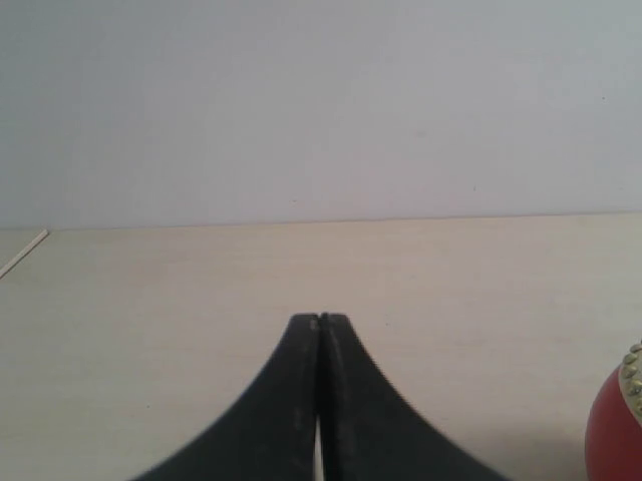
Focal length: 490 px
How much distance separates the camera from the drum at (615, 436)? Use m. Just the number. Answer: 0.259
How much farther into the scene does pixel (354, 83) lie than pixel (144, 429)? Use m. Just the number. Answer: 0.233
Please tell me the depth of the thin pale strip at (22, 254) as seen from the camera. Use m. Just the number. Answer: 0.645
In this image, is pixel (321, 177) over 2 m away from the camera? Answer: No
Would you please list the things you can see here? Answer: A red rounded object with gold-coloured studs, a thin pale strip, dark gripper fingers, a pale surface and a grey wall.
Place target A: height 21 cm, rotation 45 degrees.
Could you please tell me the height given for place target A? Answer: 21 cm
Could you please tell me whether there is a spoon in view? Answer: No, there isn't.
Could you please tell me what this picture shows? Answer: It shows a mostly bare, pale wooden surface against a plain grey wall, with dark gripper fingers at the bottom, a red rounded object with gold-coloured studs at the right edge and a thin pale strip at the left edge.
